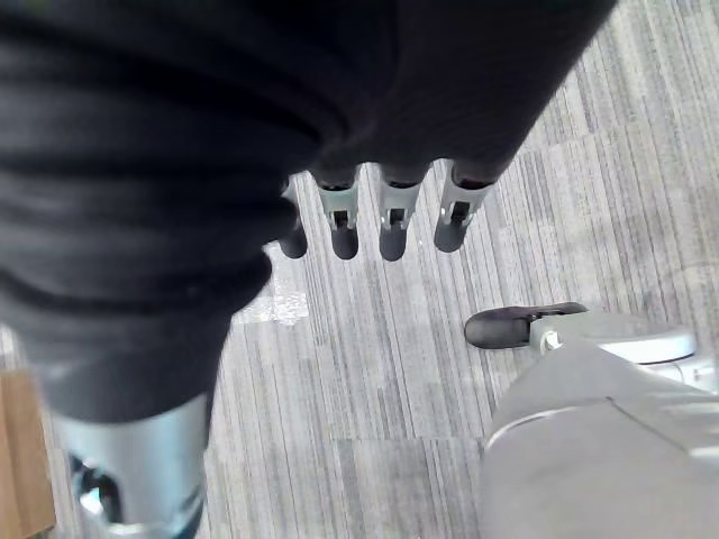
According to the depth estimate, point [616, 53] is 56.7 centimetres from the camera.
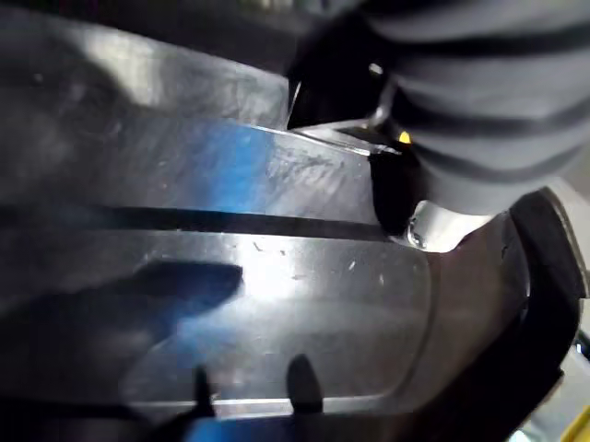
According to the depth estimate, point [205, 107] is 14.3 centimetres from the camera.
